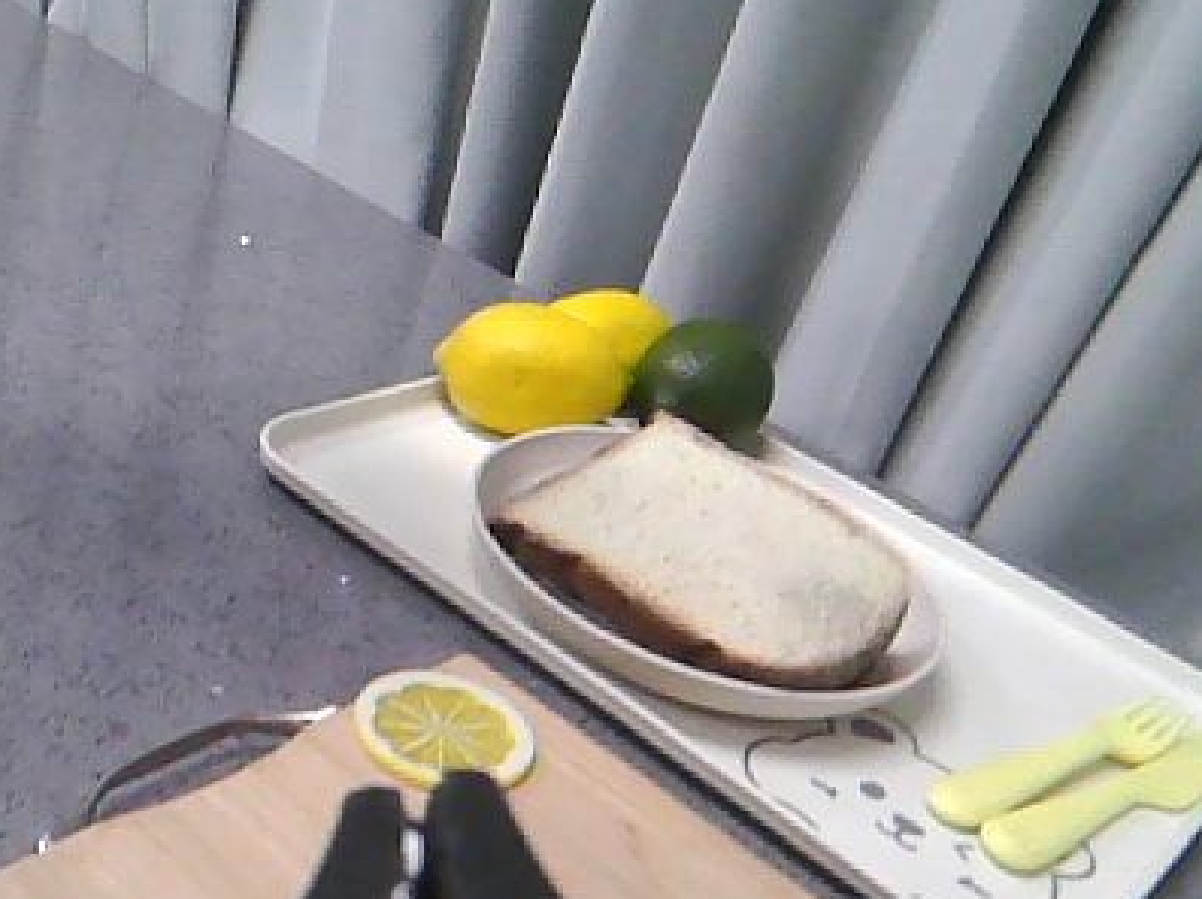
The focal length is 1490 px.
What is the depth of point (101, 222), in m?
0.843
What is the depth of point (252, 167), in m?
0.987
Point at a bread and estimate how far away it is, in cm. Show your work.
Position in the image: (709, 558)
Opposite edges: (560, 476), (881, 654)
Size in the image = sqrt((881 - 560)^2 + (654 - 476)^2) = 367 px
Physical size ≈ 13.8 cm
Distance = focal length * physical size / size in the image = 1490 * 13.8 / 367 = 56.0 cm
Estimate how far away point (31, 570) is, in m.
0.535
